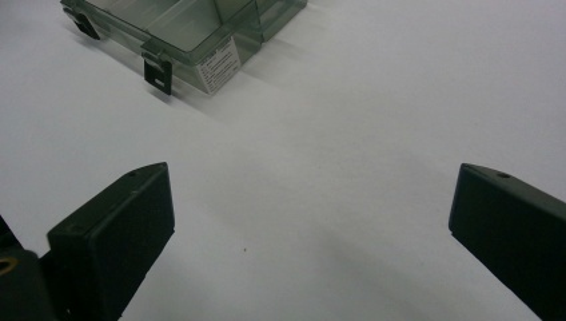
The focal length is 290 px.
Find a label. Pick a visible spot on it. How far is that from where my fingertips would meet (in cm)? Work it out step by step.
Where the fingertips would meet: pixel (305, 177), depth ≈ 11.2 cm
Label: pixel (219, 67), depth ≈ 20.4 cm
Ahead = object depth − fingertip depth = 20.4 − 11.2 = 9.2 cm
Right of the fingertips ≈ -5.3 cm
Down from the fingertips ≈ -7.2 cm
Distance = √(ahead² + right² + down²) = √(9.2² + (-5.3)² + (-7.2)²) = 12.8 cm
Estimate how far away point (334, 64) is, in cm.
21.6
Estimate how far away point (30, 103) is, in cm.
23.9
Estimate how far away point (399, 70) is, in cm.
20.6
